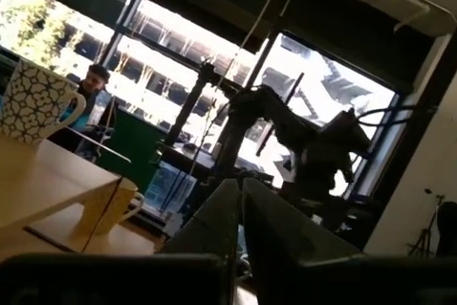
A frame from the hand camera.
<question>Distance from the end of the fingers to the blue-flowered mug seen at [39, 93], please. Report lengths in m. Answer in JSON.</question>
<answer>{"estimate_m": 0.411}</answer>
